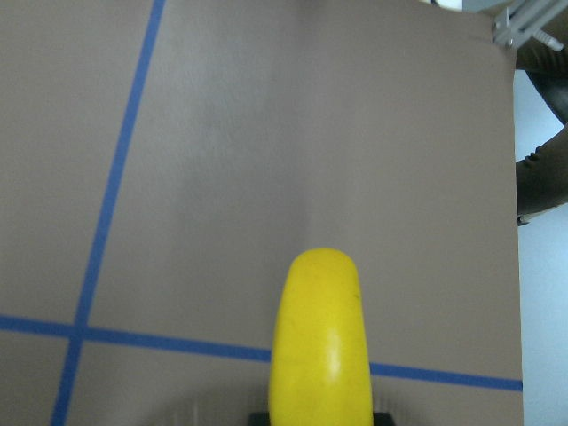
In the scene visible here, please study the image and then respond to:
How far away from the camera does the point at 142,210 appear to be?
351mm

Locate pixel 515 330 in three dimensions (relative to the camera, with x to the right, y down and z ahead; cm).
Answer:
(23.1, 11.9, 40.9)

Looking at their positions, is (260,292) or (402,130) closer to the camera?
(260,292)

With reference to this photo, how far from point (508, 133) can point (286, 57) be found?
0.268 meters

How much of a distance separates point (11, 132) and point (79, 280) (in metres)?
0.138

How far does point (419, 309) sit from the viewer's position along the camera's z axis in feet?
1.280

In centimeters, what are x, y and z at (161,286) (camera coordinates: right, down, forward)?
(-10.2, 6.2, 34.0)

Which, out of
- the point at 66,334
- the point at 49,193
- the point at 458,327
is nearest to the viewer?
the point at 66,334

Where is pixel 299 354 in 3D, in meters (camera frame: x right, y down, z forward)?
(0.006, 0.053, 0.151)

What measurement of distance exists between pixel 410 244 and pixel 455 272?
55 mm

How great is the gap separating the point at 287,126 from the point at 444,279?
21.6 cm

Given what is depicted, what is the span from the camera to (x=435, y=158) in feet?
1.434

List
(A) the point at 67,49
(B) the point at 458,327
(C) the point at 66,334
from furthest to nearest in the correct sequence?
(B) the point at 458,327 > (A) the point at 67,49 > (C) the point at 66,334

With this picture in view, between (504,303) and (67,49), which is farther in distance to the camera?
(504,303)

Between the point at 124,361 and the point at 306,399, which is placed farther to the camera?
the point at 124,361

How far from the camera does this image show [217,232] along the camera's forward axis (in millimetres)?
362

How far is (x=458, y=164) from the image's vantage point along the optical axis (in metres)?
0.442

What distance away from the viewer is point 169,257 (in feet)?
1.138

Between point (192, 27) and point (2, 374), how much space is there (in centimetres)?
34.1

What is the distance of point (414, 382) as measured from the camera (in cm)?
37.2

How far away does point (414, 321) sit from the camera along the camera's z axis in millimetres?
386

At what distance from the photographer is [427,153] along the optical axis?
1.431 feet

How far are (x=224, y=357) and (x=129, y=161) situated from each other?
18.6 cm
